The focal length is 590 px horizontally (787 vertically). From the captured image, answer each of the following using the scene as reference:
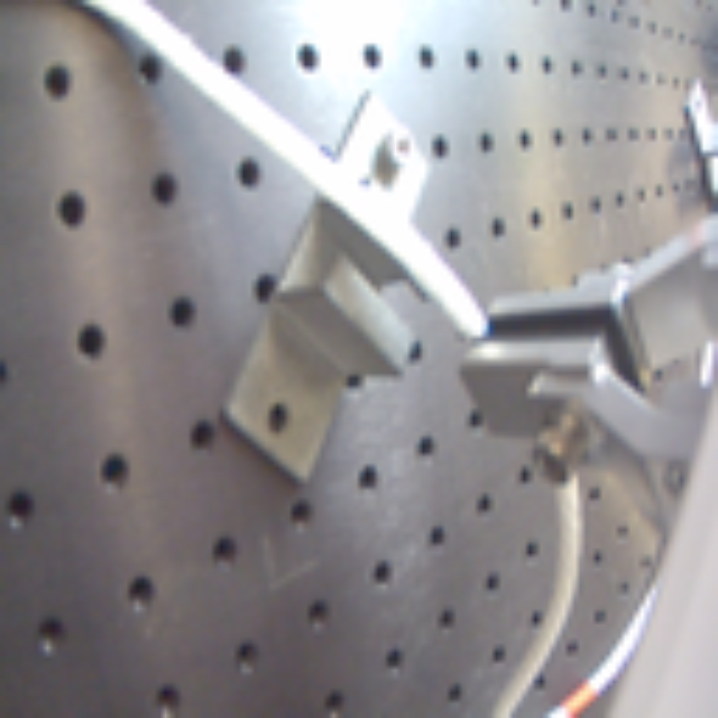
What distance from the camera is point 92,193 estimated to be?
13.0 centimetres

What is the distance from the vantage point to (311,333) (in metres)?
0.160

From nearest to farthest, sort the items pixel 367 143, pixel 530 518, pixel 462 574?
1. pixel 367 143
2. pixel 462 574
3. pixel 530 518

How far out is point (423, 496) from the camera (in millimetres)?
193

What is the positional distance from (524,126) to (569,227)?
4.0 cm

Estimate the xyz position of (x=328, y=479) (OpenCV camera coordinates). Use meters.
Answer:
(-0.011, 0.025, 0.171)

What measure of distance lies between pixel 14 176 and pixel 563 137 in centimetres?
21.2

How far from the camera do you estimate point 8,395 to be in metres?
0.119

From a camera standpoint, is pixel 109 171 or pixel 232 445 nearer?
pixel 109 171

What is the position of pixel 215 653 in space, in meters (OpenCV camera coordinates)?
(-0.040, 0.059, 0.150)

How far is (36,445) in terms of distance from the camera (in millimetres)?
123

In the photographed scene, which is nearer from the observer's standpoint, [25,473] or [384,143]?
[25,473]

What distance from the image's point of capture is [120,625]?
5.28 inches

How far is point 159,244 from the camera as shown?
0.461 ft

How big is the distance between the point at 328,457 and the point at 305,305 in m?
0.038

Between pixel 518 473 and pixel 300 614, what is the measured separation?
0.099 m

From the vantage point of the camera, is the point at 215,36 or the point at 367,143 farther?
the point at 367,143

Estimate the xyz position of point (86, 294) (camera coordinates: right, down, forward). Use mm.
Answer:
(-66, -12, 130)

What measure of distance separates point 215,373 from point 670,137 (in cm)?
29.2

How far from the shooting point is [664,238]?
0.982 ft

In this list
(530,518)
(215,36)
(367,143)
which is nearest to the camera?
(215,36)

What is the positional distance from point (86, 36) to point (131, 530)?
93 mm

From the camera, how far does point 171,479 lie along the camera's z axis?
143 millimetres
